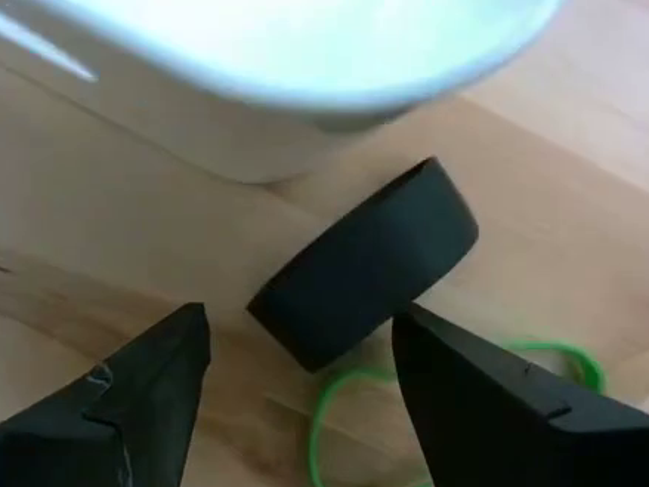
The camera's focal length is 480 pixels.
Prompt: What's the depth of the point at 117,313 in this frame (cm)? A rough figure will do.
Response: 11 centimeters

Prompt: Estimate depth: the point at 450,450. Report lengths in cm. A rough figure will do.
Response: 9 centimeters

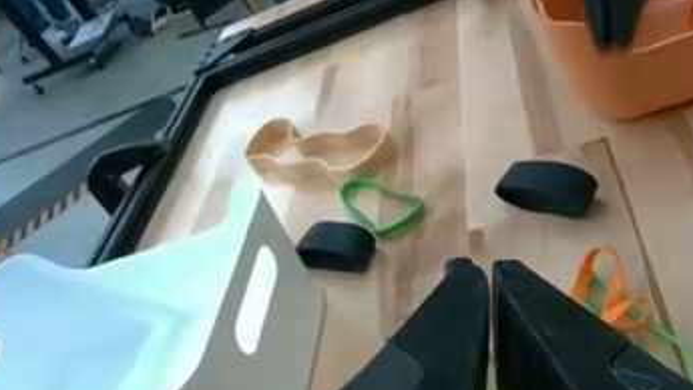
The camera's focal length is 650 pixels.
Prompt: What's the depth of the point at 103,294 in this frame (cm)? A rough figure will do.
Response: 42 centimeters

Prompt: Estimate depth: the point at 87,380. Report lengths in cm. A rough figure will do.
Response: 42 centimeters

